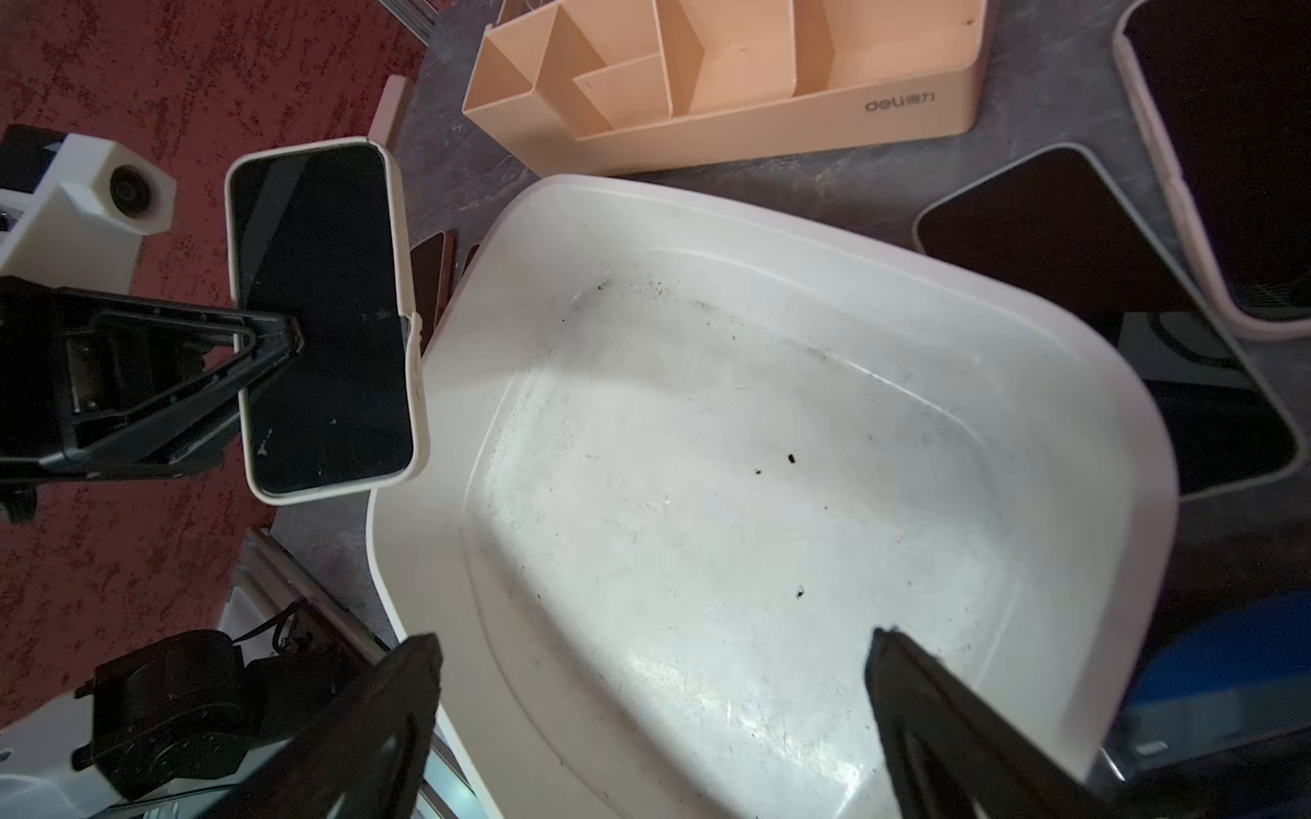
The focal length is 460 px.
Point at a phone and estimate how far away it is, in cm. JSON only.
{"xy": [334, 436], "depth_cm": 20.0}
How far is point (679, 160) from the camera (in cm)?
32.8
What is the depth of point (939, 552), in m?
0.21
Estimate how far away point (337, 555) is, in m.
0.48
